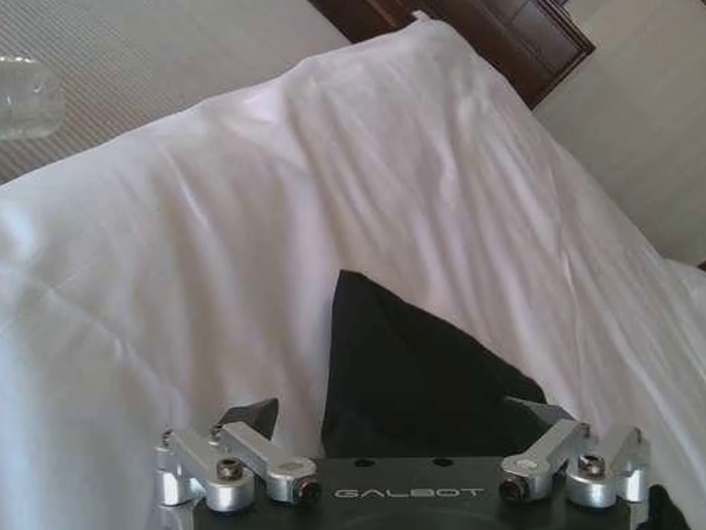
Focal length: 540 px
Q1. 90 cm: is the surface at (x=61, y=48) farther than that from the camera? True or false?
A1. false

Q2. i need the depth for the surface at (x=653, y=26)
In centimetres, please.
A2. Close to 296.5 cm.

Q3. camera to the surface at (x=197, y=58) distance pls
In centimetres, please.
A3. Somewhere near 79.8 cm.

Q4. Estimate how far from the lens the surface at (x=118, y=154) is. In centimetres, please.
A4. Somewhere near 28.4 cm.

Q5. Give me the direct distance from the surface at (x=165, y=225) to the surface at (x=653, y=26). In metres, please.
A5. That's roughly 3.466 m.

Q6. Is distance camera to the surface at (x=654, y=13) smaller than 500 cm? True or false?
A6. true

